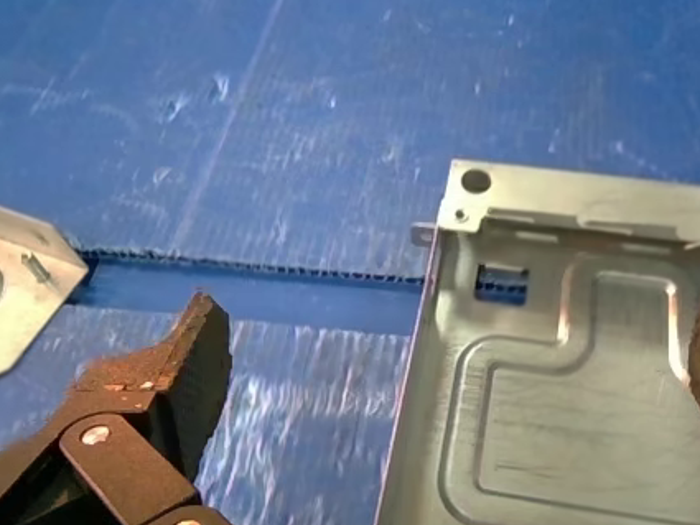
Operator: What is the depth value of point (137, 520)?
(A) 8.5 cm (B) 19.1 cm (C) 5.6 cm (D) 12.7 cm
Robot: A
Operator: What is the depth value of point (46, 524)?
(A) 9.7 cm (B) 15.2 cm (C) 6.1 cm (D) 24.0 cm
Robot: A
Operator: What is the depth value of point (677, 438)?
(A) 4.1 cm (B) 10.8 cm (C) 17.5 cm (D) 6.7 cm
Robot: C
